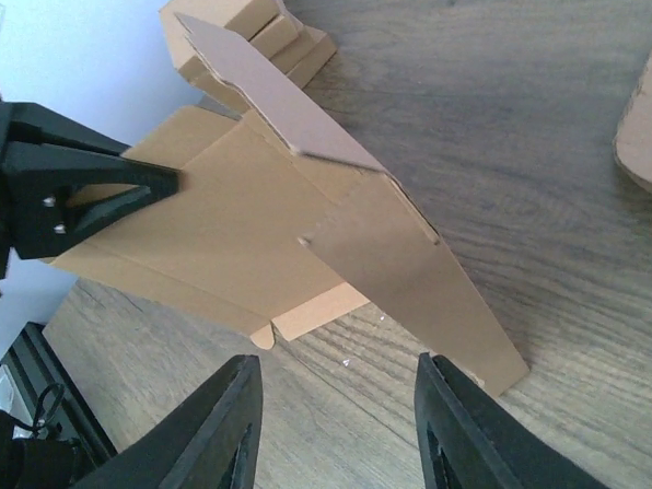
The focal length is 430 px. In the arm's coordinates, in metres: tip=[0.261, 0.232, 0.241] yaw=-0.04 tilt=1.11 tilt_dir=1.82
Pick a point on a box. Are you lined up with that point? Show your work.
Box: at (288, 229)
Spot straight below the gripper: (523, 464)
Gap right in the picture ≈ -0.098 m
Gap up in the picture ≈ 0.133 m
Picture right, in the arm's axes = (cos(yaw), sin(yaw)) = (cos(-0.04), sin(-0.04)) = (0.999, -0.040)
Picture up, in the arm's axes = (-sin(yaw), cos(yaw)) = (0.040, 0.999)
Move = gap right * picture right + gap up * picture up = -0.098 * (0.999, -0.040) + 0.133 * (0.040, 0.999) = (-0.093, 0.137) m
Goal = tip + move = (0.261, 0.232) + (-0.093, 0.137) = (0.168, 0.369) m
Length of the move = sqrt((-0.093)^2 + 0.137^2) = 0.166 m
Lined up (within 0.02 m)? 0.166 >= 0.02, so no
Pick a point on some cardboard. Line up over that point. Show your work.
Cardboard: at (651, 130)
Spot straight below the gripper: (523, 464)
Gap right in the picture ≈ 0.135 m
Gap up in the picture ≈ 0.201 m
Picture right, in the arm's axes = (cos(yaw), sin(yaw)) = (cos(-0.04), sin(-0.04)) = (0.999, -0.040)
Picture up, in the arm's axes = (-sin(yaw), cos(yaw)) = (0.040, 0.999)
Move = gap right * picture right + gap up * picture up = 0.135 * (0.999, -0.040) + 0.201 * (0.040, 0.999) = (0.143, 0.195) m
Goal = tip + move = (0.261, 0.232) + (0.143, 0.195) = (0.404, 0.427) m
Length of the move = sqrt(0.143^2 + 0.195^2) = 0.242 m
Lined up before moving (within 0.02 m)? 0.242 >= 0.02, so no
